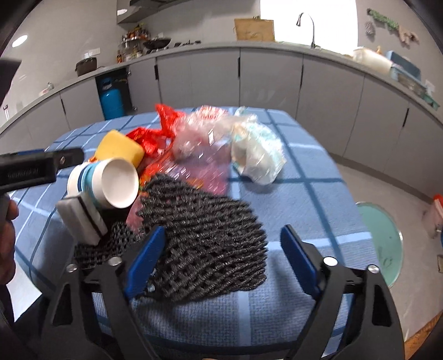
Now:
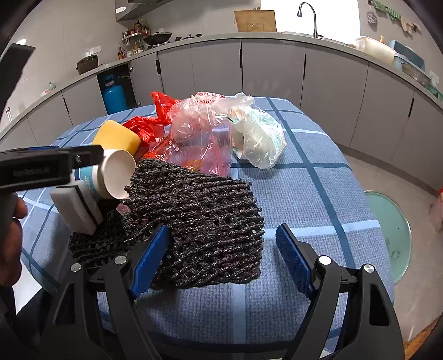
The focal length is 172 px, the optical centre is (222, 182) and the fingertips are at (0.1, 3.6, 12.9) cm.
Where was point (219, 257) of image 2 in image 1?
[232, 267]
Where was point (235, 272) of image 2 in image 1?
[245, 280]
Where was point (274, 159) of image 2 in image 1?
[274, 176]
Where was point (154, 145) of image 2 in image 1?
[157, 157]
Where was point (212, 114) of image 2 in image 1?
[216, 130]
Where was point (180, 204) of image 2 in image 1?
[196, 218]
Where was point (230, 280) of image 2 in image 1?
[240, 288]
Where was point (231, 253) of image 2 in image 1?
[241, 262]
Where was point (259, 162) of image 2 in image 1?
[260, 178]
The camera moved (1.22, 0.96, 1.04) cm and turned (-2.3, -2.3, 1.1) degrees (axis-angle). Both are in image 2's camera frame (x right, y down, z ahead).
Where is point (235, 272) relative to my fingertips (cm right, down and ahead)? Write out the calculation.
Match in image 1: (245, 280)
Lens distortion: too large to triangulate
Depth ≈ 11.6 cm
Right of the camera ≈ 1.0 cm
Down from the camera ≈ 6.8 cm
From the fingertips = (right, down, depth) - fingertips = (1.0, 6.8, 11.6) - (0.1, 3.6, 12.9) = (0.9, 3.2, -1.3) cm
Would closing now pinch that exact spot? no
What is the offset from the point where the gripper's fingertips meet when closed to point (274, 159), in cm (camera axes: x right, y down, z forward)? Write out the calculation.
Match in image 1: (274, 176)
Lens distortion: small
With the camera's turn undone = (274, 176) rotated by (2.3, 2.3, -1.1) degrees = (282, 168)
Shift in y = 168 - 159 = 9 px, too small to triangulate
Depth ≈ 19.5 cm
Right of the camera ≈ 6.2 cm
Down from the camera ≈ -2.7 cm
From the fingertips = (right, down, depth) - fingertips = (6.2, -2.7, 19.5) - (0.1, 3.6, 12.9) = (6.1, -6.3, 6.6) cm
Would closing now pinch that exact spot? no
